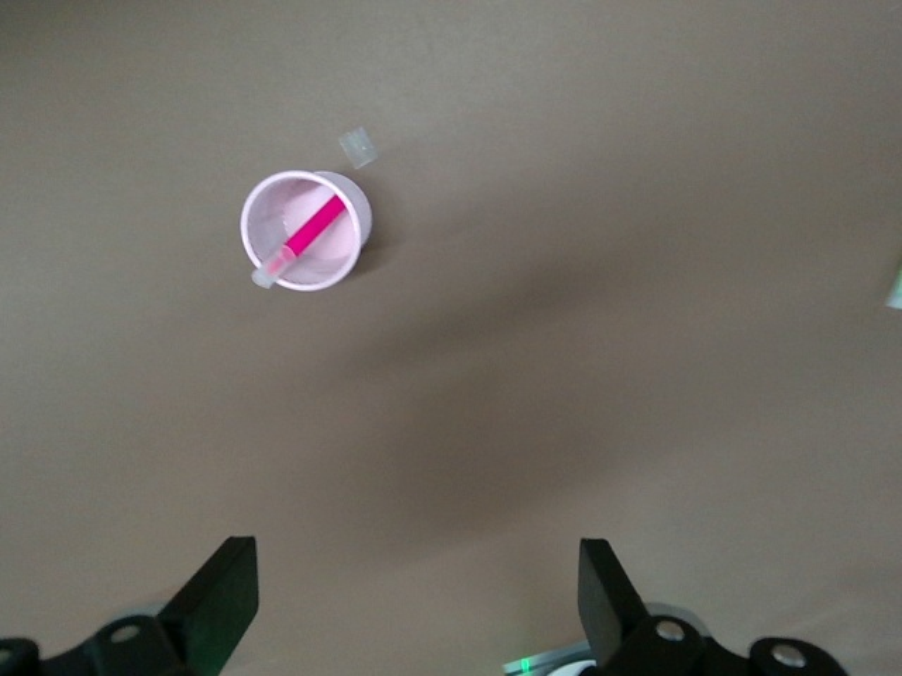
Quick sanity check: is the pink marker closer than 10 centimetres to the end effector tips? Yes or no? Answer: no
